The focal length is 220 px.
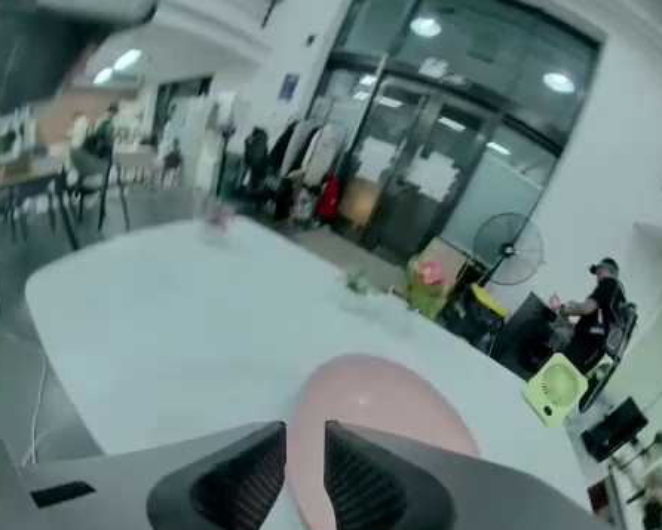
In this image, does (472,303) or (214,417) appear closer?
(214,417)

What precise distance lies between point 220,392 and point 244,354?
7.2cm

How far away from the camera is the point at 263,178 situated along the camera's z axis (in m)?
2.897

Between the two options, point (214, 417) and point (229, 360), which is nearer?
point (214, 417)

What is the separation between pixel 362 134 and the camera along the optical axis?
11.795 feet

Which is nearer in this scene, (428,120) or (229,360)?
(229,360)

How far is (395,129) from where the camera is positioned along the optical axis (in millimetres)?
3349

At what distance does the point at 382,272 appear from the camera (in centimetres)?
336.5

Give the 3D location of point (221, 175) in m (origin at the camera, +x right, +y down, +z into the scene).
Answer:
(-1.827, -1.602, 3.613)

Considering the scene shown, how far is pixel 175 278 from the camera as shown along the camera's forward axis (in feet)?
1.226

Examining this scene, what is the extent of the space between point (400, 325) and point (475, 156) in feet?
11.460

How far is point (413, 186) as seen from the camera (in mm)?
3423

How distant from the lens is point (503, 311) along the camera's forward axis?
2.180 m

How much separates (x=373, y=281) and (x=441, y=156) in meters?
2.116

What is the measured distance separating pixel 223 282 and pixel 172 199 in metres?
4.130

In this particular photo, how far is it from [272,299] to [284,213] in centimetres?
342.3

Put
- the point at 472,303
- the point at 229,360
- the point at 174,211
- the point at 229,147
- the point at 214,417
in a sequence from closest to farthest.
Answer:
the point at 214,417 → the point at 229,360 → the point at 472,303 → the point at 174,211 → the point at 229,147

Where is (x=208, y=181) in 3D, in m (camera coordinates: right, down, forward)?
(-2.475, -1.820, 4.287)

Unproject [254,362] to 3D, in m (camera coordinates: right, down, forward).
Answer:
(-0.108, 0.137, 0.285)

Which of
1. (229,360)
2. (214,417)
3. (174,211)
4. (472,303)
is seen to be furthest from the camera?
(174,211)

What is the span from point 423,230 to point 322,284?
3.338 meters

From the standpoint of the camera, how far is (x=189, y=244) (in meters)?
0.492

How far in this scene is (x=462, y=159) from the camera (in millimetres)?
3012
